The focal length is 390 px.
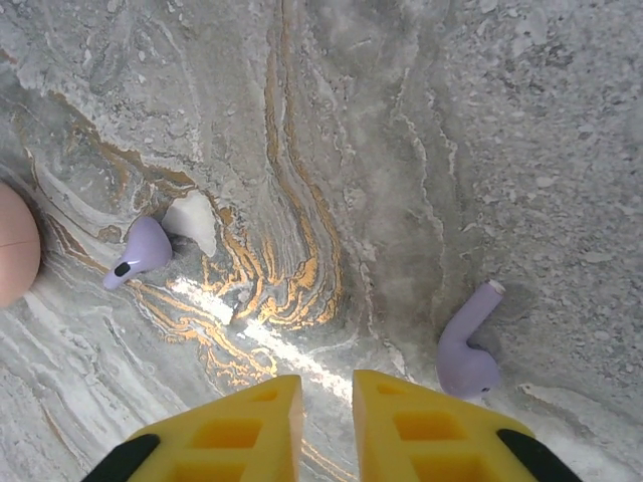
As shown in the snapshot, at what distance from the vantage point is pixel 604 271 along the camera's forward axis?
97 millimetres

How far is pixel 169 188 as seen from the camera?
0.127m

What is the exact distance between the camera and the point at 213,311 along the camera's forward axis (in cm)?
13.0

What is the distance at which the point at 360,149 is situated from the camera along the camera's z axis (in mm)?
109

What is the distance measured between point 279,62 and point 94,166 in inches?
2.92

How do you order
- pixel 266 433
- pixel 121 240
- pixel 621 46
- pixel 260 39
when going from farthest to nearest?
pixel 121 240, pixel 260 39, pixel 621 46, pixel 266 433

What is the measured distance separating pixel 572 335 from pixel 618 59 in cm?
6.8

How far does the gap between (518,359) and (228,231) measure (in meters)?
0.092

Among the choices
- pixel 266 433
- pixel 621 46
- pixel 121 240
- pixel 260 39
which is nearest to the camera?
pixel 266 433

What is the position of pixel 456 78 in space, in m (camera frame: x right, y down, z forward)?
(0.034, -0.042, 0.100)

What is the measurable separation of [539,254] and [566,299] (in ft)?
0.045

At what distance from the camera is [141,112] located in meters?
0.126

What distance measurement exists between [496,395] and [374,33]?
0.105m

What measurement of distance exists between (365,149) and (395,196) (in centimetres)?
1.5

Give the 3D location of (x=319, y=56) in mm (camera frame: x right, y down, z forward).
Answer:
(-1, -51, 108)

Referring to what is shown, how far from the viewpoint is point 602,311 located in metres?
0.099

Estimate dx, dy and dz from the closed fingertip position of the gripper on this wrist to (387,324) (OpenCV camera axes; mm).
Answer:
(18, -11, 21)

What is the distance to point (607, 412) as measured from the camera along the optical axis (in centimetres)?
10.2

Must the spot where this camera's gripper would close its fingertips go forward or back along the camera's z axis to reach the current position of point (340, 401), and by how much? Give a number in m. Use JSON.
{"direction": "forward", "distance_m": 0.029}

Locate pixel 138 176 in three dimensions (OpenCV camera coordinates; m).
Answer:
(-0.061, -0.022, 0.130)

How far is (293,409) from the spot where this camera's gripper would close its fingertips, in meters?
0.018

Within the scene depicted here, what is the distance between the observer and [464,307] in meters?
0.108

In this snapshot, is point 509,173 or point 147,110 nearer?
point 509,173

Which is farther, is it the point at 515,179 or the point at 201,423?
the point at 515,179

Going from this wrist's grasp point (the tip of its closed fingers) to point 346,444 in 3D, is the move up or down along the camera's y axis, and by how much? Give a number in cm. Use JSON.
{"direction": "down", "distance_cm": 2.9}

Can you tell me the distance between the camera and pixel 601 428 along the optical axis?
0.103m

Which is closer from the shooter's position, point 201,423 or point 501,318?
point 201,423
